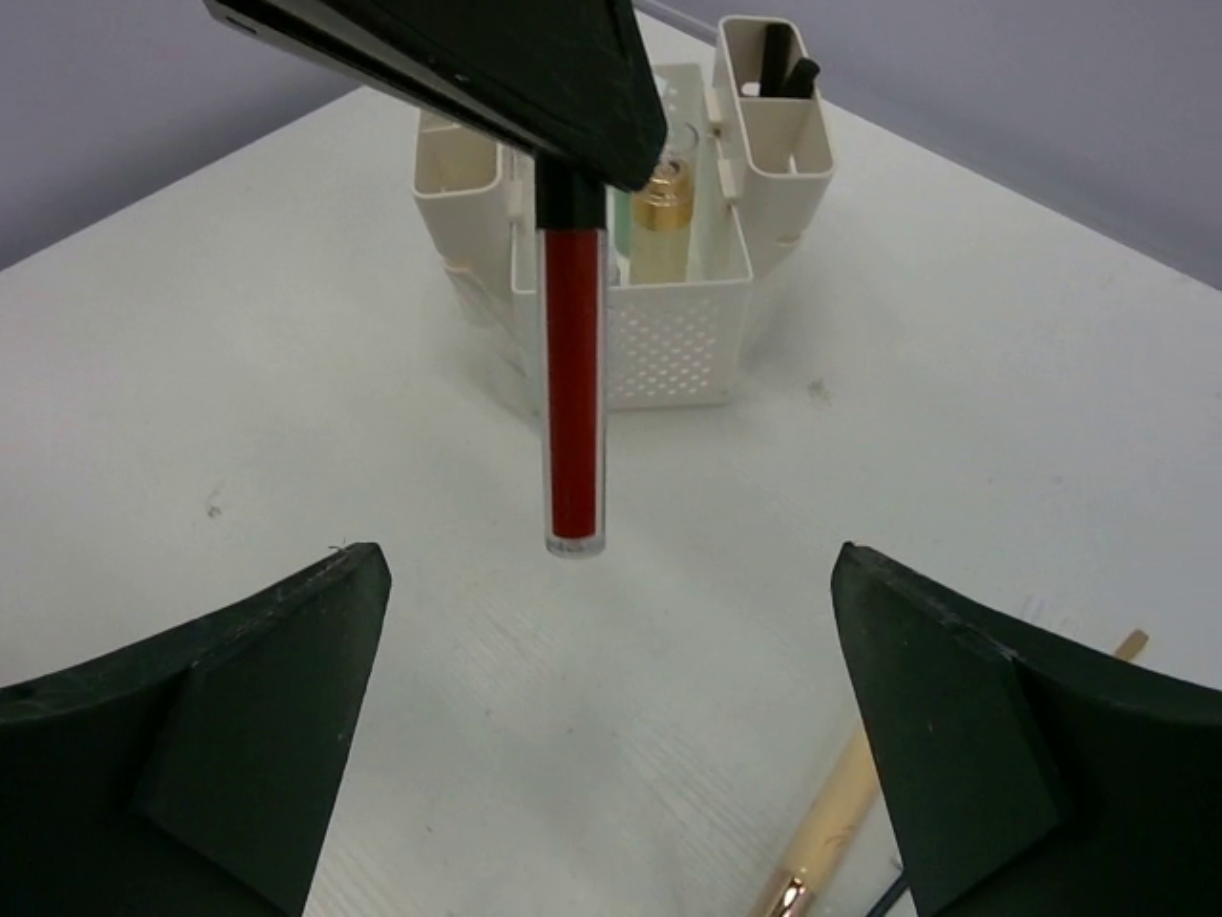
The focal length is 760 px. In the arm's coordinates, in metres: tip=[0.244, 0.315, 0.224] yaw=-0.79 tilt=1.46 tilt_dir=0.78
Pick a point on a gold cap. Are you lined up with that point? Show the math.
Gold cap: pixel (663, 205)
Going straight down, the gripper lands at: (617, 788)
Gap right in the picture ≈ 0.028 m
Gap up in the picture ≈ 0.284 m
Picture right, in the arm's axes = (cos(yaw), sin(yaw)) = (cos(-0.79), sin(-0.79)) = (0.704, -0.710)
Picture up, in the arm's axes = (-sin(yaw), cos(yaw)) = (0.710, 0.704)
Move = gap right · picture right + gap up · picture up = 0.028 · (0.704, -0.710) + 0.284 · (0.710, 0.704) = (0.221, 0.180) m
Target = tip + move = (0.244, 0.315) + (0.221, 0.180) = (0.465, 0.495) m
Distance to move = √(0.221² + 0.180²) = 0.285 m
Lined up (within 0.02 m)? 0.285 ≥ 0.02, so no
